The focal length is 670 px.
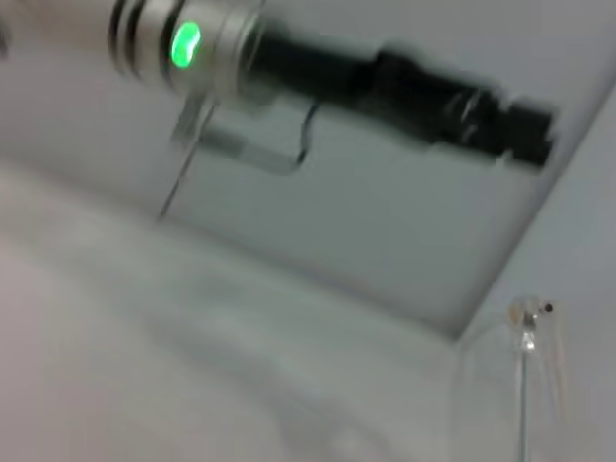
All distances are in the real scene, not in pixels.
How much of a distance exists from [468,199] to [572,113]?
0.143 metres

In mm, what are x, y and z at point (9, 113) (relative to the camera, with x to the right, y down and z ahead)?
(-274, -109, 628)

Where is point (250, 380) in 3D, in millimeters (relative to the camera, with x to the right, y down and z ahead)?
(-43, 114, 507)

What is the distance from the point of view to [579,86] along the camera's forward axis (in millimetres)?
711

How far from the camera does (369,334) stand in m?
0.742

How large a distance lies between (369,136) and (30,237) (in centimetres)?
33.7

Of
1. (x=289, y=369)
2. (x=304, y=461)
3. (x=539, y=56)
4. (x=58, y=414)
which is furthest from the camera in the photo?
(x=539, y=56)

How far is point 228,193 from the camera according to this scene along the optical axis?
0.691m

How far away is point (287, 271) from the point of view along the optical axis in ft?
2.438

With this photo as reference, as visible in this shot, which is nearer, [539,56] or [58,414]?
[58,414]

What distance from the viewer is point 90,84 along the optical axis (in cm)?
62.8

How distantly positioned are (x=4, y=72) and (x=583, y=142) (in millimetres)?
583

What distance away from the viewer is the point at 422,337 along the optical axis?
80.8 cm

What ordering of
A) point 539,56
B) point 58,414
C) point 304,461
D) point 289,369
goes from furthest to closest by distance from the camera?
point 539,56 > point 289,369 > point 304,461 > point 58,414

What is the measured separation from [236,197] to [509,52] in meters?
0.319

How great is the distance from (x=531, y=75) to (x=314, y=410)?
1.383 ft

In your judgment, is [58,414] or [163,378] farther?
[163,378]

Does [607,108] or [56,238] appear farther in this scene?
[607,108]

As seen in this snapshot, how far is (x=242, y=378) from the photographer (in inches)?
19.81

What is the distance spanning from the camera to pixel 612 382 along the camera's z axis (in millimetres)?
583

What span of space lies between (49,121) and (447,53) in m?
0.393

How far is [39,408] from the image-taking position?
0.361m

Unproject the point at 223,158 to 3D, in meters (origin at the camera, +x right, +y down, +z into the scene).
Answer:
(-0.085, -0.073, 0.675)
